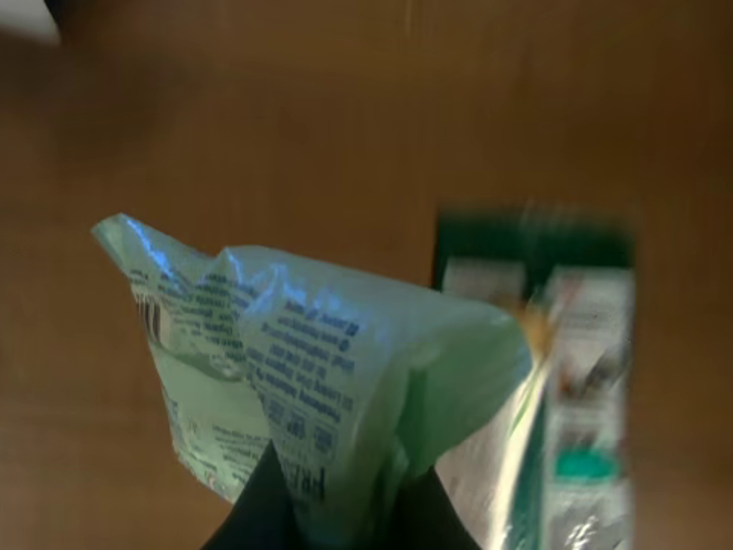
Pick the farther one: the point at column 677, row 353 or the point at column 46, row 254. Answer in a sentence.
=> Of the point at column 677, row 353 and the point at column 46, row 254, the one farther from the camera is the point at column 677, row 353.
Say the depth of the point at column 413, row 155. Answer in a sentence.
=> Seen from the camera, the point at column 413, row 155 lies at a depth of 36.8 cm.
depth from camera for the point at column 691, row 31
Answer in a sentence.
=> The distance from the camera to the point at column 691, row 31 is 41.9 cm.
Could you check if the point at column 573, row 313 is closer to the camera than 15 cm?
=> no
